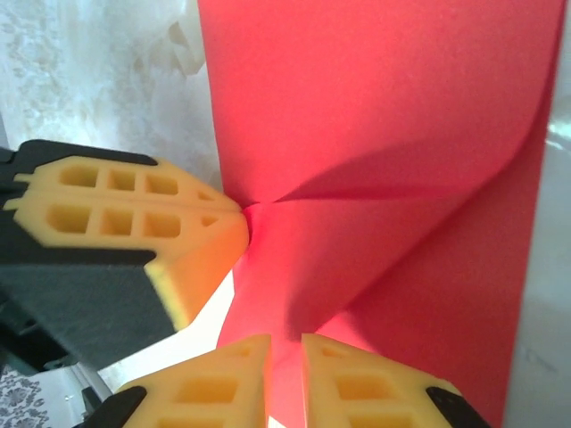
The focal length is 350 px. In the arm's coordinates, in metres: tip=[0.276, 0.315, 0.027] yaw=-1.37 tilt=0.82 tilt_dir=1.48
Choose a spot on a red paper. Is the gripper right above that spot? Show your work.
Red paper: pixel (368, 116)
Where the gripper would land: (323, 329)
Offset right in the image ≈ 0.012 m
Offset up in the image ≈ 0.060 m
Image right, in the arm's axes = (cos(yaw), sin(yaw)) = (cos(-1.37), sin(-1.37)) = (0.199, -0.980)
Image up, in the arm's axes = (-sin(yaw), cos(yaw)) = (0.980, 0.199)
Move = offset right × image right + offset up × image up = 0.012 × (0.199, -0.980) + 0.060 × (0.980, 0.199) = (0.061, 0.000) m
Goal = tip + move = (0.276, 0.315) + (0.061, 0.000) = (0.337, 0.315) m
Distance to move = √(0.061² + 0.000²) = 0.061 m
Lined up (within 0.02 m)? 0.061 ≥ 0.02, so no
